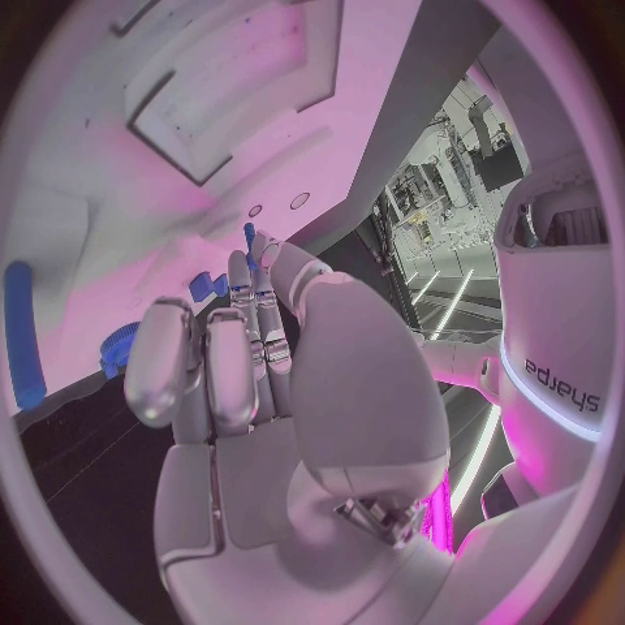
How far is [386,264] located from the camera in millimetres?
667

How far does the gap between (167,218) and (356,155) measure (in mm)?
176

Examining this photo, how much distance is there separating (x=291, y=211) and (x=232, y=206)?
0.082 m

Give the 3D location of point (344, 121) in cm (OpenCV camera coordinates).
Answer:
(2.7, -10.9, 9.6)

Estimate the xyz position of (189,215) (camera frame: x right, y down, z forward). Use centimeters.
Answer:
(-7.3, -4.8, 8.9)

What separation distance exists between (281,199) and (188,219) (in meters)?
0.083

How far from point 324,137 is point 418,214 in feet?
11.889

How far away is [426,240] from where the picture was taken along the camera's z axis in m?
2.909

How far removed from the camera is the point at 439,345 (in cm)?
38.3

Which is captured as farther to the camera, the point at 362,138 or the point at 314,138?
the point at 362,138

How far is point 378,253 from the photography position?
2.233 feet

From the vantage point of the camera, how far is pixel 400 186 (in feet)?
9.539

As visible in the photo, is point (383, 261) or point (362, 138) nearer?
point (362, 138)

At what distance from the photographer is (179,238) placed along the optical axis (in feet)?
0.321

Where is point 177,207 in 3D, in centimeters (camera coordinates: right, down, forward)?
(-7.3, -4.8, 7.7)

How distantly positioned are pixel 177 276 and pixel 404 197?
3919 mm

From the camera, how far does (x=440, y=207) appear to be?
2.453 m

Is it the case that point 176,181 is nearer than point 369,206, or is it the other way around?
point 176,181

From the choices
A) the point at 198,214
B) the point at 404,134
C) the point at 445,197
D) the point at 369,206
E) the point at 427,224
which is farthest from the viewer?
the point at 427,224

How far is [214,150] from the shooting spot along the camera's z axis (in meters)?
0.049

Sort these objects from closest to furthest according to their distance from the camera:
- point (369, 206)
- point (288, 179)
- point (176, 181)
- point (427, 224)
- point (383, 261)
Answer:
point (176, 181) < point (288, 179) < point (369, 206) < point (383, 261) < point (427, 224)

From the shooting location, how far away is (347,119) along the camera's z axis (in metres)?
0.095

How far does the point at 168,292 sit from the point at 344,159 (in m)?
0.201
